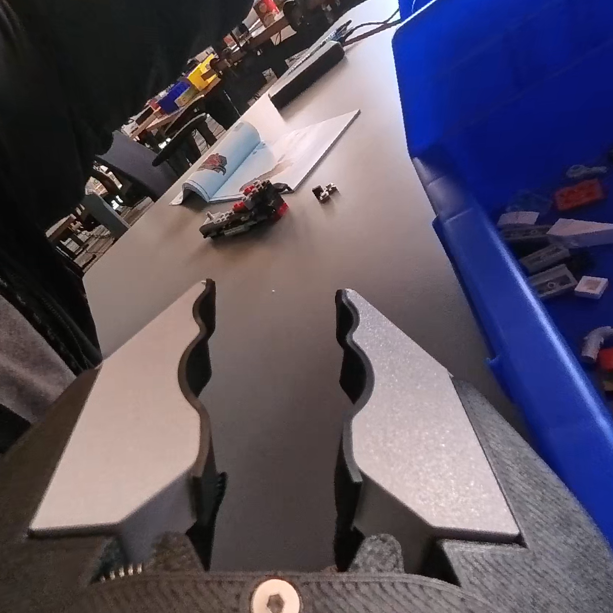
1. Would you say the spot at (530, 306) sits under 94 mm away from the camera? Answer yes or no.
No.
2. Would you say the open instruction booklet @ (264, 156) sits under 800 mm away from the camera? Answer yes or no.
Yes.
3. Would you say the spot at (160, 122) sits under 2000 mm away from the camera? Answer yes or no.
No.
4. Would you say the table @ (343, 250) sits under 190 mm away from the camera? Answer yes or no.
No.
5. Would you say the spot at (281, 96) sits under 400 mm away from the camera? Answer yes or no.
No.
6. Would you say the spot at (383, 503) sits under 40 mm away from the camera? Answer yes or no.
No.
